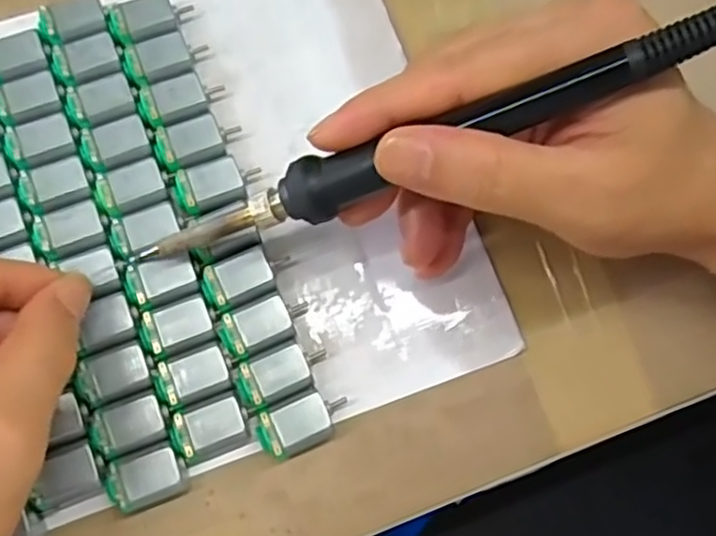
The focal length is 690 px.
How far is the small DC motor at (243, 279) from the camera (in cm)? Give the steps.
Endpoints: (204, 295), (271, 267)
True size ≈ 2.8 cm
Size in the image = √((271 - 204)² + (295 - 267)²) = 73 px
Depth = focal length · true size / size in the image = 690 · 2.8 / 73 = 26.5 cm
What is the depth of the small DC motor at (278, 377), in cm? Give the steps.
Endpoints: (237, 392), (308, 363)
True size ≈ 2.9 cm
Size in the image = √((308 - 237)² + (392 - 363)²) = 77 px
Depth = focal length · true size / size in the image = 690 · 2.9 / 77 = 26.0 cm
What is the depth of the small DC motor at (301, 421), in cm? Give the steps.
Endpoints: (256, 435), (347, 400)
True size ≈ 3.6 cm
Size in the image = √((347 - 256)² + (435 - 400)²) = 97 px
Depth = focal length · true size / size in the image = 690 · 3.6 / 97 = 25.6 cm
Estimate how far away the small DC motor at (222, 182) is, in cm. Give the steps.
Endpoints: (176, 196), (260, 171)
True size ≈ 3.5 cm
Size in the image = √((260 - 176)² + (196 - 171)²) = 88 px
Depth = focal length · true size / size in the image = 690 · 3.5 / 88 = 27.4 cm
